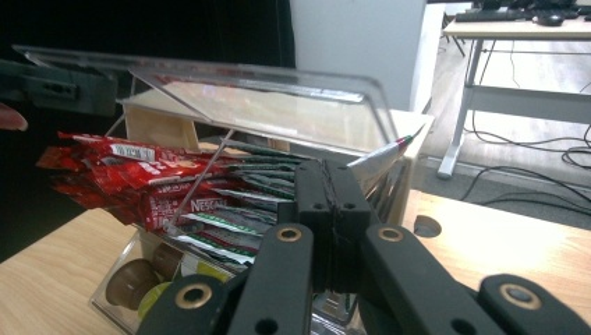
depth of the point at column 137, row 27:
1.23 meters
depth of the point at column 254, row 196:
0.21 meters
depth of the point at column 501, row 16:
1.36 meters
depth of the point at column 110, row 34:
1.14 meters
depth of the point at column 499, row 133:
1.99 meters
depth of the point at column 498, row 162:
1.71 meters
the point at column 482, row 157 z-depth:
1.77 meters
